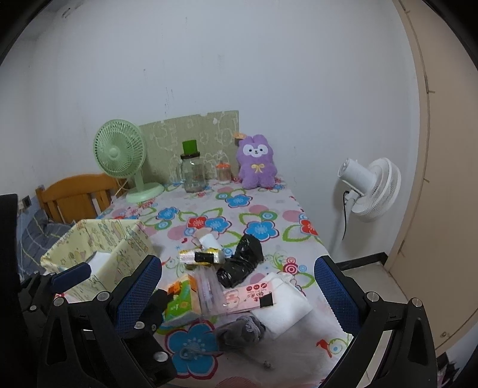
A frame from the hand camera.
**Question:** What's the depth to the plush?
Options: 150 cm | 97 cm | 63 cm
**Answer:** 63 cm

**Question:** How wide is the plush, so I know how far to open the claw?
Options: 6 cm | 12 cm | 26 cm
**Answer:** 12 cm

